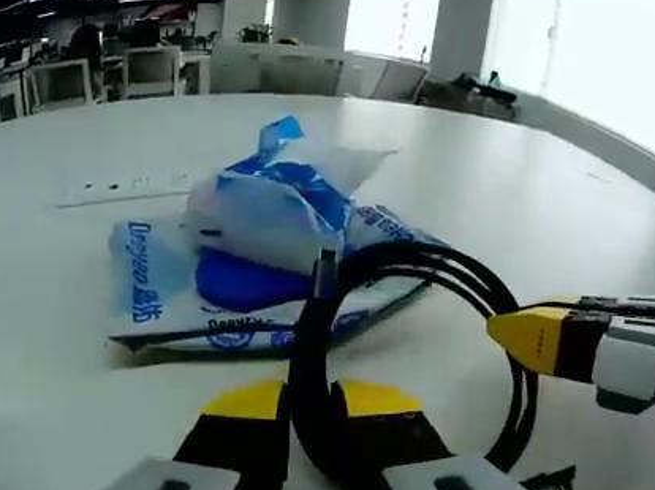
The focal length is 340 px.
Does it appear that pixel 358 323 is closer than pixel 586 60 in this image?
Yes

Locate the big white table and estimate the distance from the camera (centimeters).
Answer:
(564, 206), 46.3 centimeters

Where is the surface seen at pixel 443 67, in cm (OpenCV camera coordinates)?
(94.9, -141.9, 229.8)

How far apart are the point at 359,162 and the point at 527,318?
15.8 cm

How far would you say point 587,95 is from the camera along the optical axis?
4.422 feet

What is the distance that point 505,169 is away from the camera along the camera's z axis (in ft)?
1.86

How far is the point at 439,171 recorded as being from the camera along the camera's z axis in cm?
48.3

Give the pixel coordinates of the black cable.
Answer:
[426,331]

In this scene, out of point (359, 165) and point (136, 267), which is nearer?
point (136, 267)

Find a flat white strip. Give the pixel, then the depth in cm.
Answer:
(128, 192), 29.8 cm

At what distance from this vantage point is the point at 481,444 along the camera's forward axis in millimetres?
134

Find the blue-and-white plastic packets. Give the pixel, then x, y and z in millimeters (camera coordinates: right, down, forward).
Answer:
(268, 244), at (-38, 0, 209)

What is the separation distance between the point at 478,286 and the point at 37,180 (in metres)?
0.47

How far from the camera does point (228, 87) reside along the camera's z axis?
909 millimetres

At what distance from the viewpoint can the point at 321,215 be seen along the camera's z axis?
0.21 meters

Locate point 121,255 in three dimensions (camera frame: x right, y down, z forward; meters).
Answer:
(-0.140, 0.009, 0.196)

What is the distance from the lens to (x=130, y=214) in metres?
0.27

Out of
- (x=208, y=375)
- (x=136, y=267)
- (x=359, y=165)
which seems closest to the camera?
(x=208, y=375)

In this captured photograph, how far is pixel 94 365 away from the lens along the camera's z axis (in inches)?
5.49

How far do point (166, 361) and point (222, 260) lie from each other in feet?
0.26

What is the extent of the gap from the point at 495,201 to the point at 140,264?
1.405 feet
